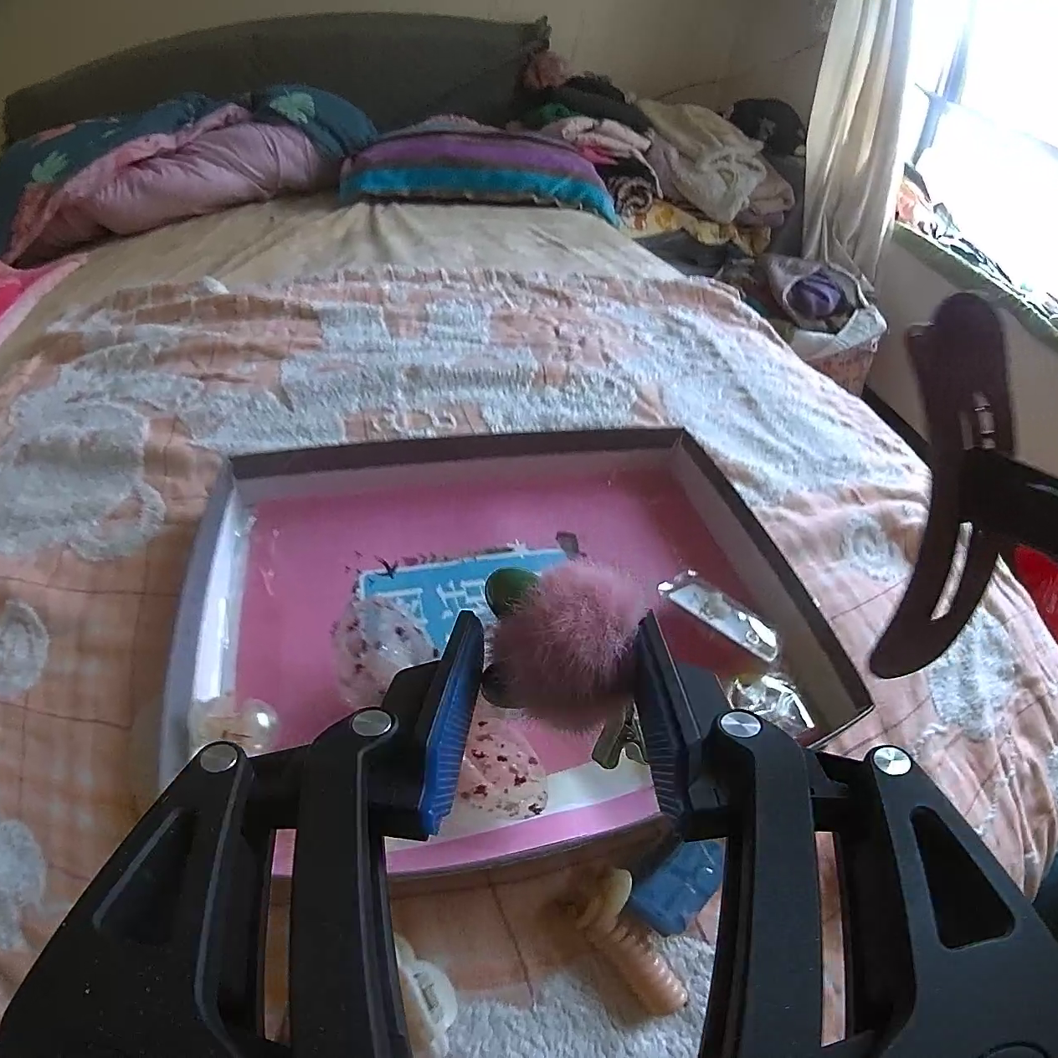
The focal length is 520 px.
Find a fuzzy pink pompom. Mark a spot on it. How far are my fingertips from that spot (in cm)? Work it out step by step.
Where the fingertips would meet: at (551, 637), depth ≈ 13.1 cm
Fuzzy pink pompom: at (564, 644), depth ≈ 10.3 cm
Forward = object depth - fingertip depth = 10.3 - 13.1 = -2.8 cm
Right of the fingertips ≈ 0.3 cm
Down from the fingertips ≈ -0.6 cm
Straight-line distance = √(forward² + right² + down²) = √((-2.8)² + 0.3² + (-0.6)²) = 2.9 cm
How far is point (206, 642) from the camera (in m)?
0.195
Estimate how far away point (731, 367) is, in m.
0.531
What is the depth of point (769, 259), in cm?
141.8
